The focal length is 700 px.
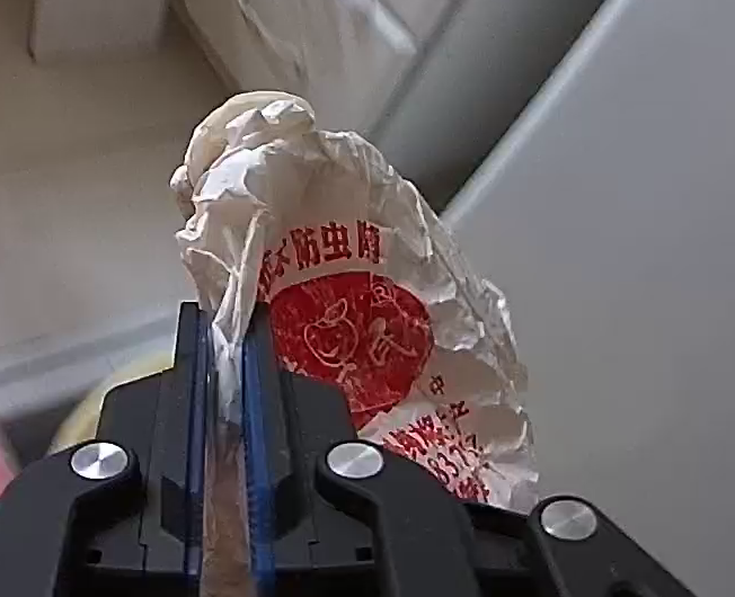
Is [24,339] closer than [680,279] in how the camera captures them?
No

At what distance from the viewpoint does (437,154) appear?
76.6 cm

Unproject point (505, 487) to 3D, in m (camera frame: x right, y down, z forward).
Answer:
(0.034, 0.045, 0.160)

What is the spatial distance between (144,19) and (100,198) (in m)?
0.266

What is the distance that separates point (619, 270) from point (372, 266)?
0.237 metres

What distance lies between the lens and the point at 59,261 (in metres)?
0.658

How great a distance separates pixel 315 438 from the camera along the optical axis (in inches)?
3.82

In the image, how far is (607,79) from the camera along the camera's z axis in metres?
0.309

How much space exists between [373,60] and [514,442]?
19.74 inches

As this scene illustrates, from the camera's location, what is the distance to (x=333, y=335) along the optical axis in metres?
0.144

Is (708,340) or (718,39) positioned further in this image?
(708,340)

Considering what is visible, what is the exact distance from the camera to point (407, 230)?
0.153 metres

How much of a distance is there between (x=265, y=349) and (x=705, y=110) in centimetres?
25.6

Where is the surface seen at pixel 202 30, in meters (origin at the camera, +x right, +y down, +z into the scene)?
(-0.198, -0.327, 0.788)

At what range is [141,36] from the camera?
82.7 cm

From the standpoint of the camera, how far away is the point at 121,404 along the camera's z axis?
100mm

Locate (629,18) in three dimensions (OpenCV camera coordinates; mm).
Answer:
(127, -121, 289)

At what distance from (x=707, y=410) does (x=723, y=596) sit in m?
0.126

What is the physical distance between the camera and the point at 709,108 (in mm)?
280

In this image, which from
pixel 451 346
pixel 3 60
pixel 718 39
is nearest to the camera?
pixel 451 346

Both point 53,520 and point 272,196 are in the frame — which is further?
point 272,196

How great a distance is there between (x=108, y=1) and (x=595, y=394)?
2.317ft

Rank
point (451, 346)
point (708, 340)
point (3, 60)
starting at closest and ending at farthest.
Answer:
point (451, 346) → point (708, 340) → point (3, 60)
